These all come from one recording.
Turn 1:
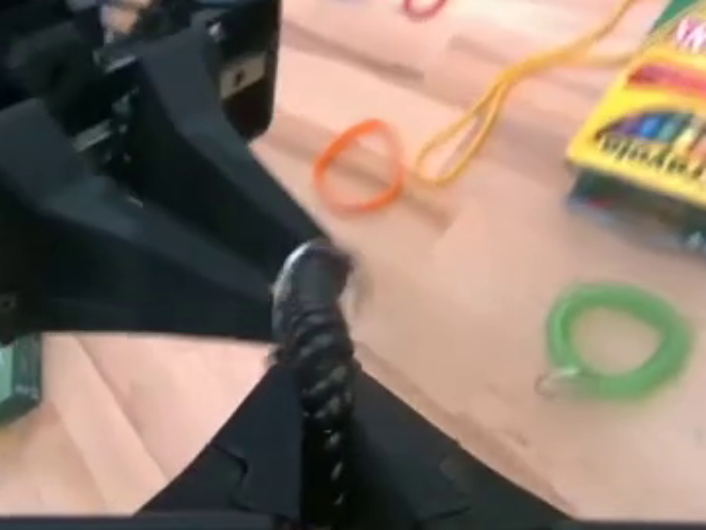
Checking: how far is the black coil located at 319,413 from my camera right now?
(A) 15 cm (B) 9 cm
B
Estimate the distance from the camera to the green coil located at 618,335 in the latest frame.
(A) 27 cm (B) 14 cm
A
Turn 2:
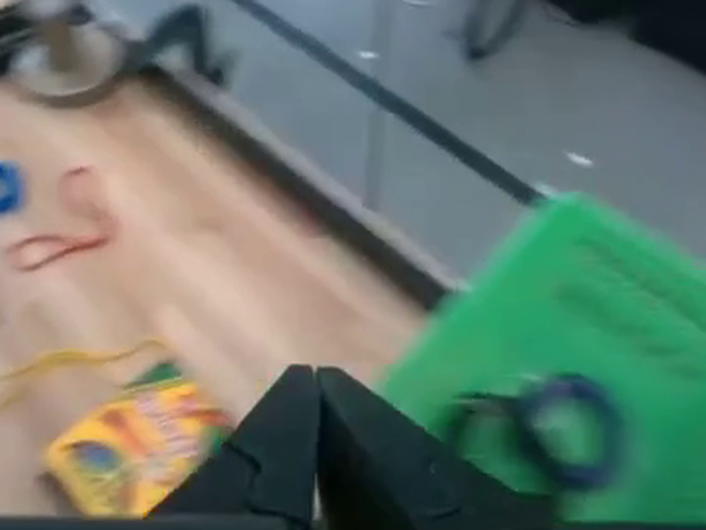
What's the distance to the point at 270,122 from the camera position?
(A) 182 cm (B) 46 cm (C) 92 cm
A
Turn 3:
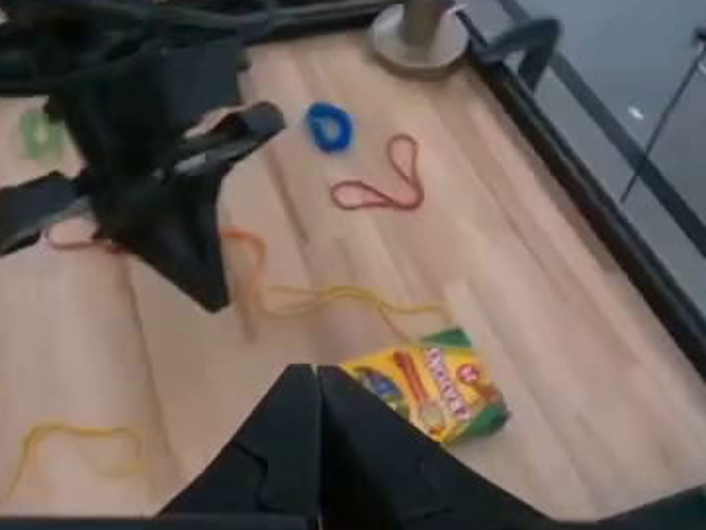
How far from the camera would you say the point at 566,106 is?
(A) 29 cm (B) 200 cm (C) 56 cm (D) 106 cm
B
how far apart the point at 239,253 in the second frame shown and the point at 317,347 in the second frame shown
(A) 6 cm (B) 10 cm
B
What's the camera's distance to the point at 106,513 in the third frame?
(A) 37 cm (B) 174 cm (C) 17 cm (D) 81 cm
A
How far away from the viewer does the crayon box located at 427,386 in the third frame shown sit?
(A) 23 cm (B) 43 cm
B
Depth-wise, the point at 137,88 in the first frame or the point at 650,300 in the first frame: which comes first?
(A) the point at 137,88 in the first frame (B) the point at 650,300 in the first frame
A
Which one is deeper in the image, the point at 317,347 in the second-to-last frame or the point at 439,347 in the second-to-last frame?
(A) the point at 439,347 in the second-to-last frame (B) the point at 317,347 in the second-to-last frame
B
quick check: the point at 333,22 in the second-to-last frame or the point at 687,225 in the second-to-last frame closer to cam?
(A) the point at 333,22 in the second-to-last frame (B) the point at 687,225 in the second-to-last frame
B
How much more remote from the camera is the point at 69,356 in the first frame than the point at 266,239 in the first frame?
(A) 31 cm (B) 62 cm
A
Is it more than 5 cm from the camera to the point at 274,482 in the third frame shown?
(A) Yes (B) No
A
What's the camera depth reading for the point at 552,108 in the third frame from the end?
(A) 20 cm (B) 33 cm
B
